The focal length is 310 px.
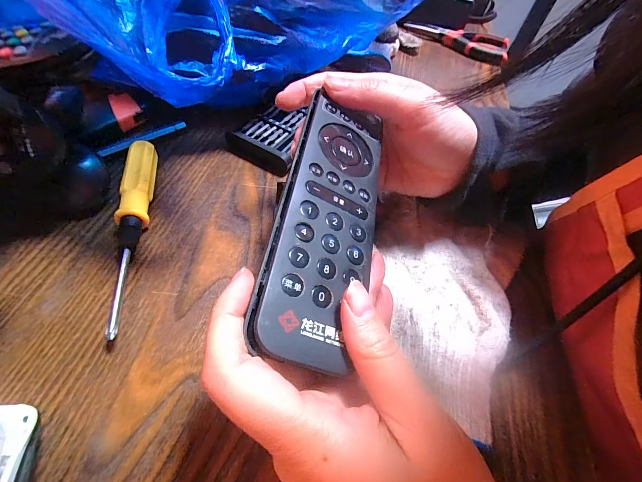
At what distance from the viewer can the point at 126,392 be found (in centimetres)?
16.1

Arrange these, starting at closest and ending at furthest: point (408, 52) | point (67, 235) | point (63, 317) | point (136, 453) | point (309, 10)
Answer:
point (136, 453)
point (63, 317)
point (67, 235)
point (309, 10)
point (408, 52)

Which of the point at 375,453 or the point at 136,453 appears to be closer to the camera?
the point at 375,453

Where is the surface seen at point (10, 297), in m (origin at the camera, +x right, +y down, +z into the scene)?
(-0.181, 0.033, 0.182)

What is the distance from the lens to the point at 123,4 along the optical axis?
6.47 inches

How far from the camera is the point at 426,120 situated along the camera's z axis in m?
0.174

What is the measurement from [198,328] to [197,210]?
9.3cm

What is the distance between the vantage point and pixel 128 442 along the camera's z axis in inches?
5.88

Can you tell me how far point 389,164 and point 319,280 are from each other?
0.121 meters

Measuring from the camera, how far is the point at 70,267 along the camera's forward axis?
0.197 meters

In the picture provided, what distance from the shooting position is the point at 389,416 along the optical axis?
0.335ft

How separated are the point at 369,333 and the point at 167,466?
0.395 ft

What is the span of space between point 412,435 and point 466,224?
179 millimetres

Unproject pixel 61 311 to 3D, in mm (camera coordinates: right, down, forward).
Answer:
(-150, 40, 180)

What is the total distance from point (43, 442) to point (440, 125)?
0.254 m

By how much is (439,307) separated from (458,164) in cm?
9.0

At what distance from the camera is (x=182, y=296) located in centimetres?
19.6

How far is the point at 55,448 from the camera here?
0.144 m

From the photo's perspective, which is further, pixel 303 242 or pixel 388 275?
pixel 388 275

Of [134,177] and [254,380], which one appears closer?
[254,380]

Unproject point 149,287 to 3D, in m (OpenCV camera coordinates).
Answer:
(-0.107, 0.029, 0.196)

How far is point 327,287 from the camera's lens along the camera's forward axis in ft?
0.407

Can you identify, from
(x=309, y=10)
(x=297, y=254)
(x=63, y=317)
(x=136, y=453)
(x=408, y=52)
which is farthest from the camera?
(x=408, y=52)
